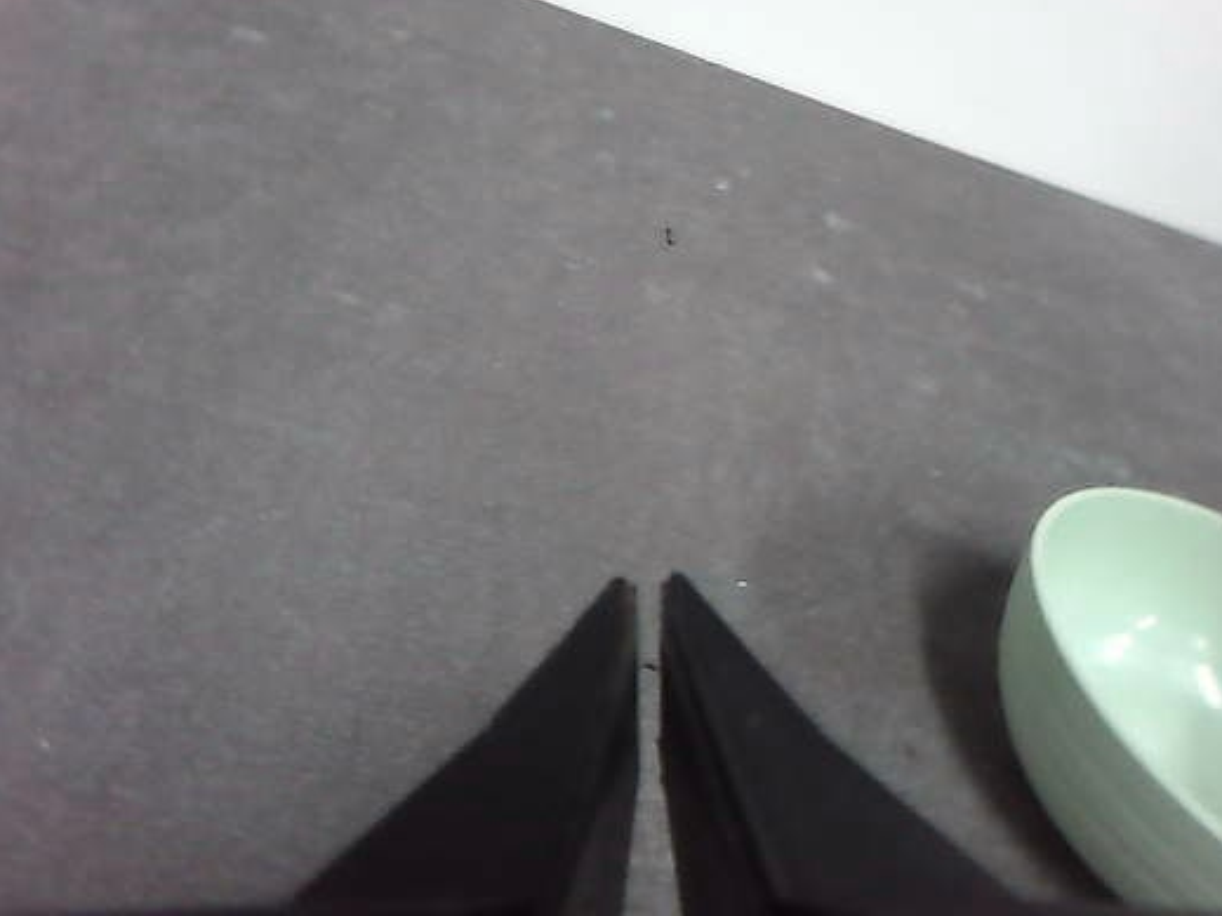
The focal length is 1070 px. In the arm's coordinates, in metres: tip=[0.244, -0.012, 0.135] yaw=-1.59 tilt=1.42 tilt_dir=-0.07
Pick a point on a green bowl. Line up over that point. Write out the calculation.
Green bowl: pixel (1204, 707)
Spot straight below the gripper: below the image
Gap right in the image ~ 0.208 m
Gap up in the image ~ 0.133 m
Image right, in the arm's axes = (cos(yaw), sin(yaw)) = (cos(-1.59), sin(-1.59)) = (-0.019, -1.000)
Image up, in the arm's axes = (-sin(yaw), cos(yaw)) = (1.000, -0.019)
Move = gap right * image right + gap up * image up = 0.208 * (-0.019, -1.000) + 0.133 * (1.000, -0.019) = (0.129, -0.211) m
New position = tip + move = (0.244, -0.012) + (0.129, -0.211) = (0.373, -0.223) m
Length of the move = sqrt(0.129**2 + (-0.211)**2) = 0.247 m
Already lined up (within 0.02 m)? 0.247 >= 0.02, so no
